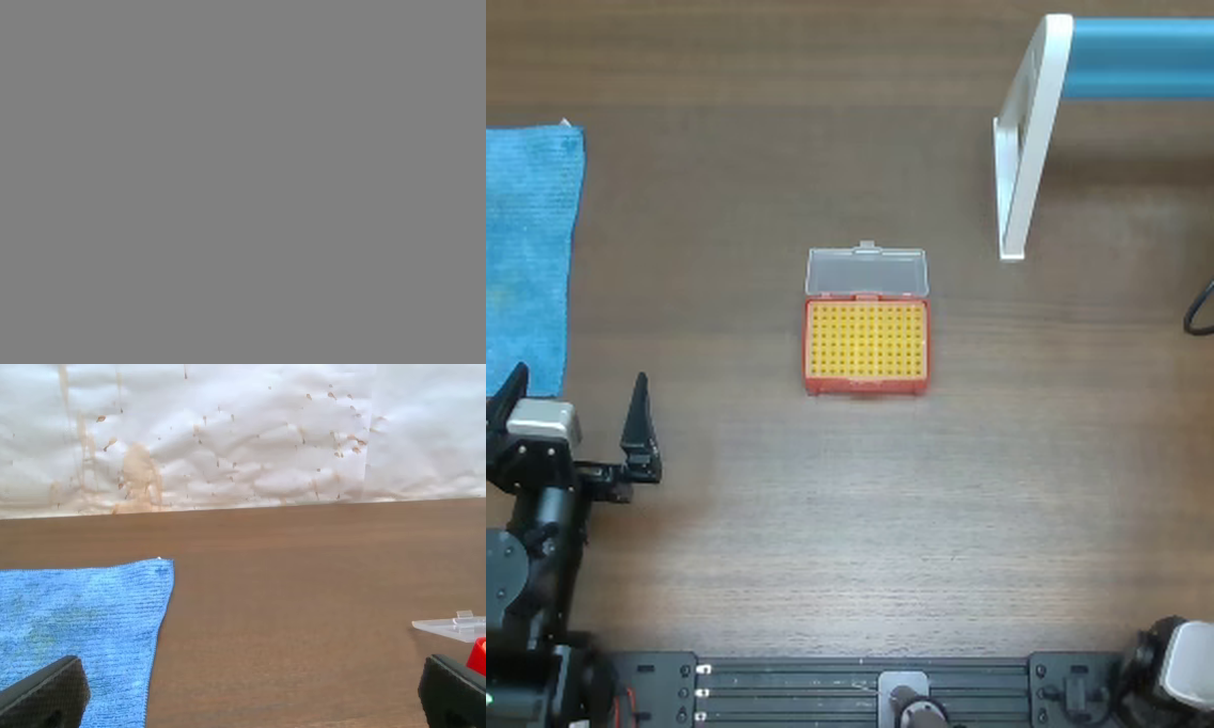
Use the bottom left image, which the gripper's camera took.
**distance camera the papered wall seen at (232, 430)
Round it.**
Around 0.57 metres

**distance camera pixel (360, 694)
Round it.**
Around 0.28 metres

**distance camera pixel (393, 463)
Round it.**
Around 0.61 metres

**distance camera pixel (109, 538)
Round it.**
Around 0.53 metres

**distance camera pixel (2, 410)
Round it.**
Around 0.53 metres

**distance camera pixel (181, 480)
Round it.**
Around 0.60 metres

